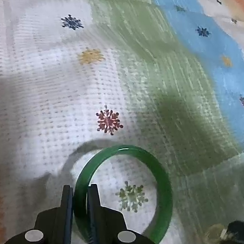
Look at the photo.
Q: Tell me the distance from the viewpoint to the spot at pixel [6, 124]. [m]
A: 0.142 m
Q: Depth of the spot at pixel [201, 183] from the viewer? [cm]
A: 17.9 cm
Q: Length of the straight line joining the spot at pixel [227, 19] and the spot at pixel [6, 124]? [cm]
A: 41.7 cm
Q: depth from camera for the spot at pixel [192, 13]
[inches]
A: 12.8 in
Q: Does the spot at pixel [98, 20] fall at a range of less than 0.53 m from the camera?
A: Yep
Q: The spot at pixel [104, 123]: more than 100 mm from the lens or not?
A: Yep
